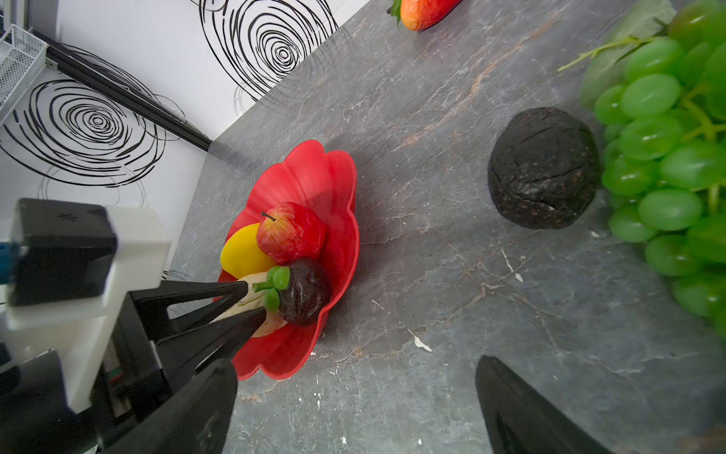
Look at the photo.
**Question:** A stop to keep the yellow lemon from being shoved away by the gripper should go on which side of the yellow lemon, left or right, in the camera's view?
**Answer:** left

**Question:** If one arm comes in from the left edge of the photo and another from the right, which arm is farther from the yellow lemon, right or left?
**Answer:** right

**Question:** From the camera's view, which way, right or left, would the red-and-yellow plastic apple need to slide to meet the gripper?
**Answer:** right

